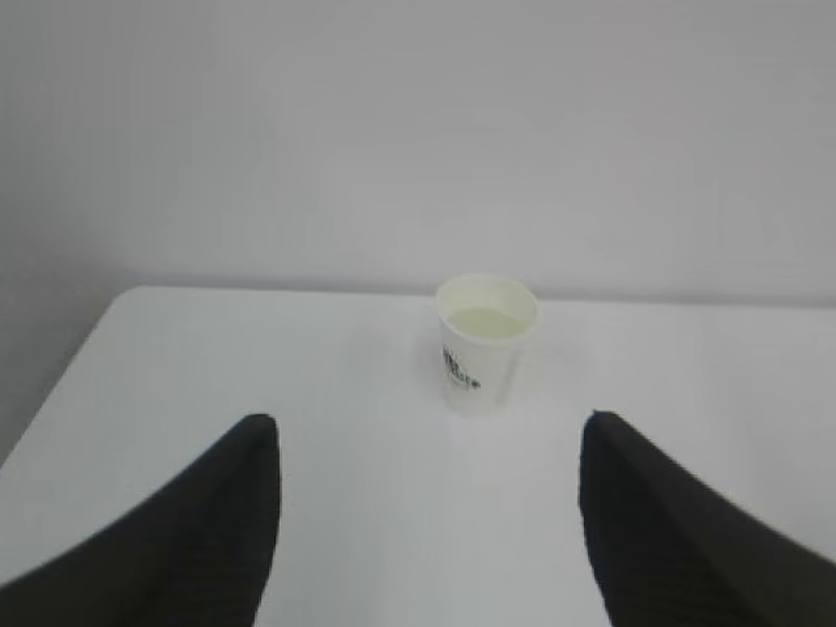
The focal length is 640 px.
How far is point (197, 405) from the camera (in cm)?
58.2
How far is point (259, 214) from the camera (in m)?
0.675
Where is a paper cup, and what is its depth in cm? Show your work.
Location: (489, 314)
Opposite edges: (487, 276), (487, 412)
Apparent size = 412 − 276 = 136 px
True size ≈ 11.8 cm
Depth = focal length × true size ÷ apparent size = 640 × 11.8 ÷ 136 = 55.5 cm
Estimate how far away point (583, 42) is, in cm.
53.4
